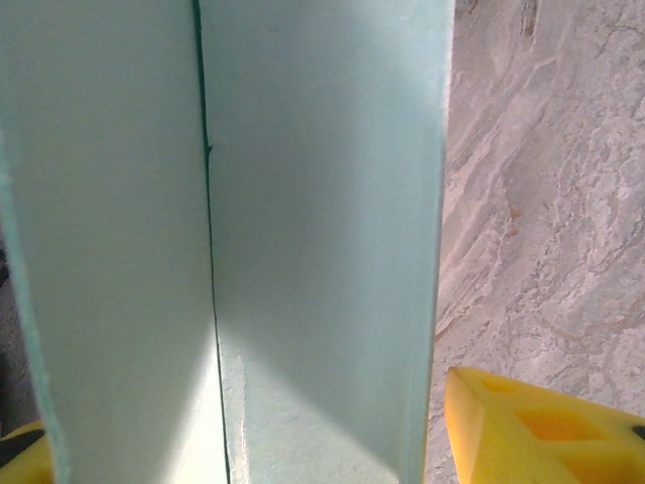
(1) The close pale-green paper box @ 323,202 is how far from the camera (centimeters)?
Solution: Approx. 6.4 centimeters.
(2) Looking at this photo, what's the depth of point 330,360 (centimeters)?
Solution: Approx. 7.2 centimeters.
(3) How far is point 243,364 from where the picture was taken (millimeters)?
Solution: Approx. 72 millimeters.
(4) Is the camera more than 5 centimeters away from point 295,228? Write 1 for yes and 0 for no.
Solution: 1
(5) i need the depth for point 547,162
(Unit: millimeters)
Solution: Approx. 150 millimeters.
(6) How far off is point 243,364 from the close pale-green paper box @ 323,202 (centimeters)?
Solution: Approx. 3.3 centimeters.
